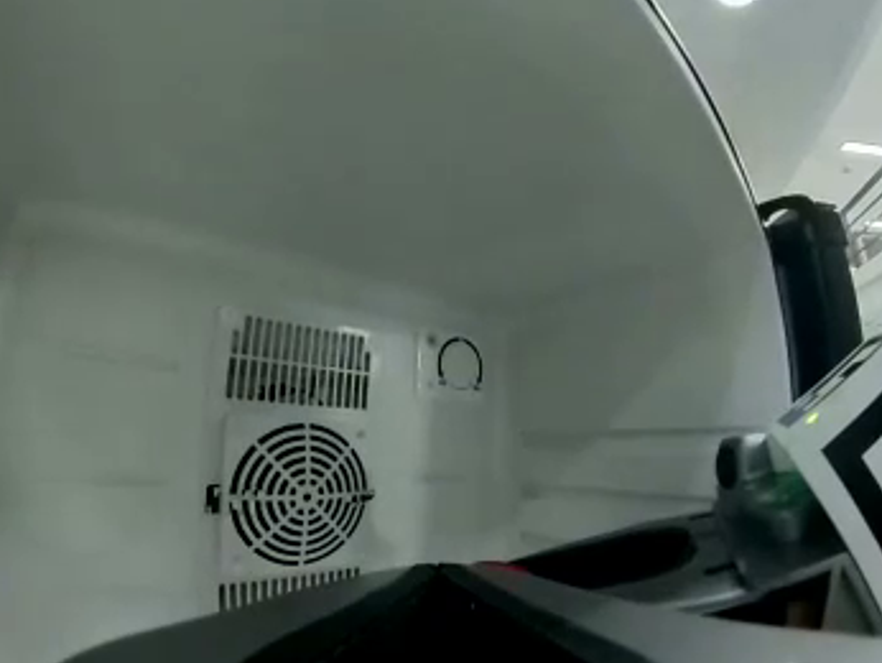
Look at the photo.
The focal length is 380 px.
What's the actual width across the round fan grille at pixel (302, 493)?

8.1cm

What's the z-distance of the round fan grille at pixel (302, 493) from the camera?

20.3cm

